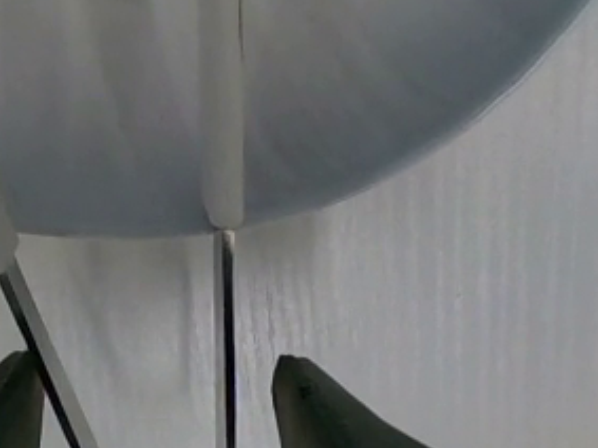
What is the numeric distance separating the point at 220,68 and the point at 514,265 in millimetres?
80

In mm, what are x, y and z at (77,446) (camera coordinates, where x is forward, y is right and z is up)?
(185, -52, -52)

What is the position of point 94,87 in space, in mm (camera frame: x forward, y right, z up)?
(147, -37, 25)

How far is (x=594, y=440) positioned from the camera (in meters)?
0.207

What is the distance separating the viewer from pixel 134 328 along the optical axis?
178mm

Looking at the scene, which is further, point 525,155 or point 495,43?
point 525,155

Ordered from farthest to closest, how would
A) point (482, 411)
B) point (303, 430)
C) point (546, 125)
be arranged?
point (482, 411)
point (546, 125)
point (303, 430)

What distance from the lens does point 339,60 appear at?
0.485 feet

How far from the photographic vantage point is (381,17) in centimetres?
14.8

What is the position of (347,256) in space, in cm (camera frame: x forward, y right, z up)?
(18.0, 1.0, -0.7)

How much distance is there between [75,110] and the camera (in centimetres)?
14.5

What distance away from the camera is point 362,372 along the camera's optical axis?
7.50 inches

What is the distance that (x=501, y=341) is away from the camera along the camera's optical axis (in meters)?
0.193

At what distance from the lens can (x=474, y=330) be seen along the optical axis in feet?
0.627

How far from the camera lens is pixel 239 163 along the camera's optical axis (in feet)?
0.473

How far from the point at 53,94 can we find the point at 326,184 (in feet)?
0.168

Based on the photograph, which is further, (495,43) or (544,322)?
(544,322)

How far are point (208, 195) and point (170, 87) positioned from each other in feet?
0.073

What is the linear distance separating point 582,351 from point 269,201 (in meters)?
0.095

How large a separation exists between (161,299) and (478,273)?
0.227ft

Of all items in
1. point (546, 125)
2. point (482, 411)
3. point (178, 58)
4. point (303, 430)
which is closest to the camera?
point (303, 430)

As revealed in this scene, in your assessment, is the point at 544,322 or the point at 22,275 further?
the point at 544,322

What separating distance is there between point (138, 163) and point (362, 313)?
0.066m
